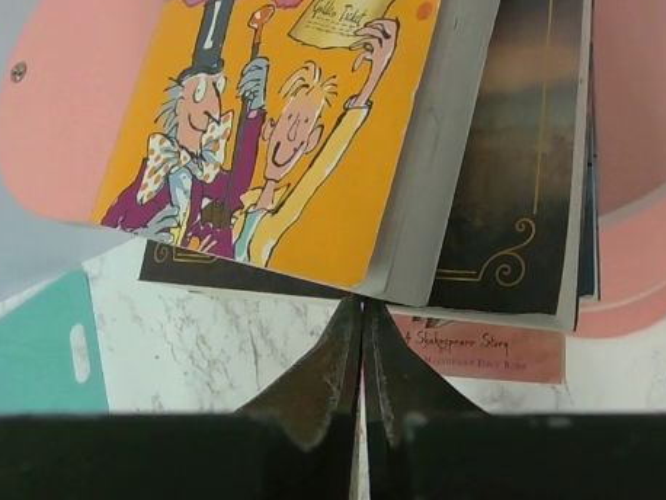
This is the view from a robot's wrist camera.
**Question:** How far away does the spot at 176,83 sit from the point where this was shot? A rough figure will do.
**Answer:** about 7 in

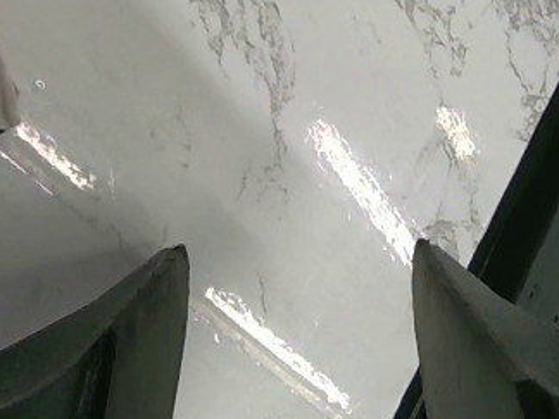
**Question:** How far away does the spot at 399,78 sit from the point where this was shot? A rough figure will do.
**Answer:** about 8 in

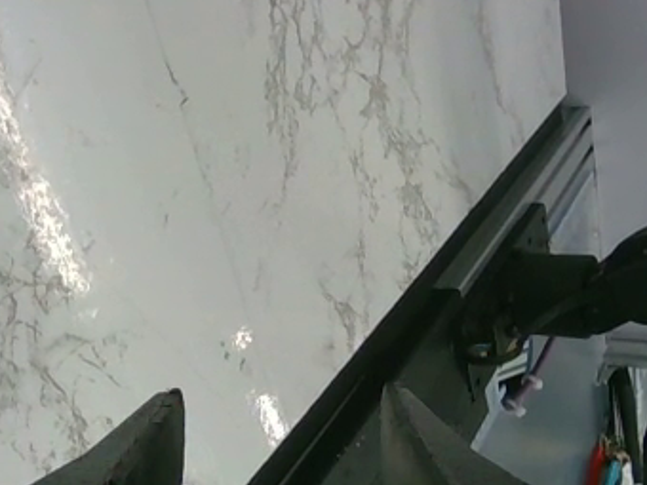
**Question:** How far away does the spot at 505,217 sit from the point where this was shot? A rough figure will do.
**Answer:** about 23 in

